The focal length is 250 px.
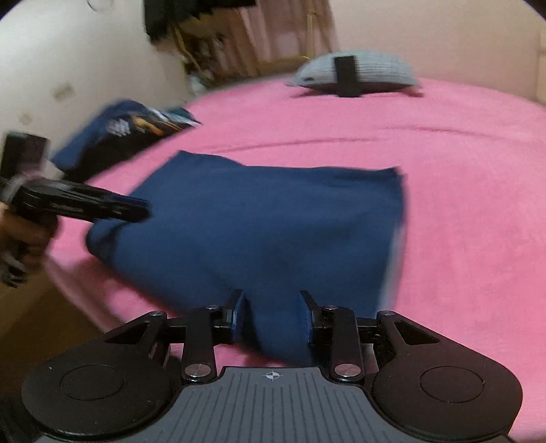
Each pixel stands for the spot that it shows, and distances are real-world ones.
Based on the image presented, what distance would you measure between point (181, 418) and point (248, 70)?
2.80 meters

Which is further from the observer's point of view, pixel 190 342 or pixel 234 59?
pixel 234 59

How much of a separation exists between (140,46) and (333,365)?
8.368 ft

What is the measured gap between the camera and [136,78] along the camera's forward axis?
171.4 centimetres

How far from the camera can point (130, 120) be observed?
66.7cm

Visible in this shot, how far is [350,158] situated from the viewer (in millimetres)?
345

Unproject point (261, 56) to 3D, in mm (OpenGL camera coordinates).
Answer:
(-52, 1853, -2146)

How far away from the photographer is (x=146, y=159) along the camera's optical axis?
0.61 meters

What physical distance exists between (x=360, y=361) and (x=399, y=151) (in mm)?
369

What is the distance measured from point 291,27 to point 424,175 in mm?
2463

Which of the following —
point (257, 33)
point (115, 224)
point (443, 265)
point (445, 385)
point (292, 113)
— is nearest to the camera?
point (445, 385)

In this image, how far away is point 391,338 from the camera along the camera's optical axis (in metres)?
0.07

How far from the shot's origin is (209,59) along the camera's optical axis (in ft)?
7.30

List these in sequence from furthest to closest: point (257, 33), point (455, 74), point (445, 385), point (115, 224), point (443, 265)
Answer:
point (257, 33)
point (455, 74)
point (115, 224)
point (443, 265)
point (445, 385)

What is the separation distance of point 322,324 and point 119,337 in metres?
0.07

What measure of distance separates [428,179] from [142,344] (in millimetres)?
327

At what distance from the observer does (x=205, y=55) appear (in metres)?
2.18

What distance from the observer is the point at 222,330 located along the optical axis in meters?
0.09

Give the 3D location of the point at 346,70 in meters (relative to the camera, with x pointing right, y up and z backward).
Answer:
(0.248, 0.524, -0.653)

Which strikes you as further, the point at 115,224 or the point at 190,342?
the point at 115,224

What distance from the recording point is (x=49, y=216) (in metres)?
0.21

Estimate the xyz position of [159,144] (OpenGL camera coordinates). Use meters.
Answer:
(-0.328, 0.286, -0.701)

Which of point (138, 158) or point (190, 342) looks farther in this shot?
point (138, 158)
